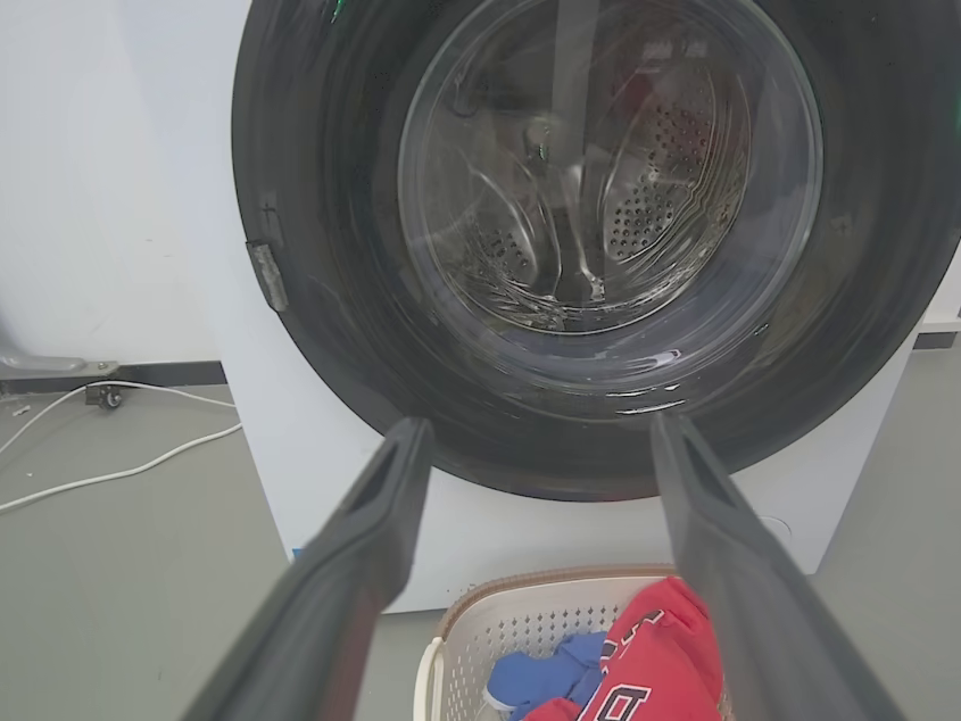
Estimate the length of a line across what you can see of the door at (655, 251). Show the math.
True size ≈ 48.6 cm
Endpoints: (247, 251), (954, 251)
Size in the image = 954 - 247 = 707 px
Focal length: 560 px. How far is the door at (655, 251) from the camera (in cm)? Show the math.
Depth = focal length · true size / size in the image = 560 · 48.6 / 707 = 38.5 cm
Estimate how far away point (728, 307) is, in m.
0.480
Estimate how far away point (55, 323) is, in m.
0.985
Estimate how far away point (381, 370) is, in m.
0.424
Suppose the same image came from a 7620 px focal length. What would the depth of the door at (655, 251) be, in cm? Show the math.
Depth = focal length · true size / size in the image = 7620 · 48.6 / 707 = 523.8 cm
